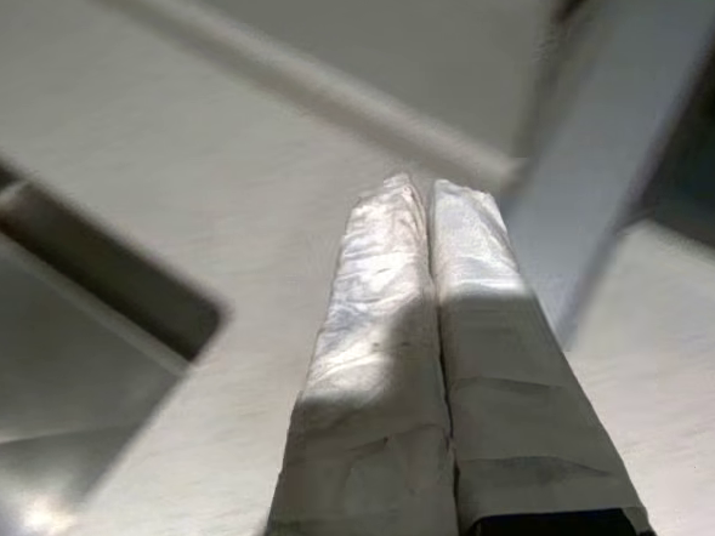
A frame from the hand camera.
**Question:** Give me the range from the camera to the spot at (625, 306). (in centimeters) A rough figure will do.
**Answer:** 49 cm

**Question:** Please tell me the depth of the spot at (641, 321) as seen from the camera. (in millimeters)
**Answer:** 484 mm

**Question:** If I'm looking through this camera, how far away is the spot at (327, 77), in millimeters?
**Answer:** 525 mm

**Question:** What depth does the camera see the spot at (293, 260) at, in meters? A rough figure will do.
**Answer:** 0.51 m

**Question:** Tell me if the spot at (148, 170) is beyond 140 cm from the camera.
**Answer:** no

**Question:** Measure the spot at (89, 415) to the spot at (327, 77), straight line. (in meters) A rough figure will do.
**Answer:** 0.38 m

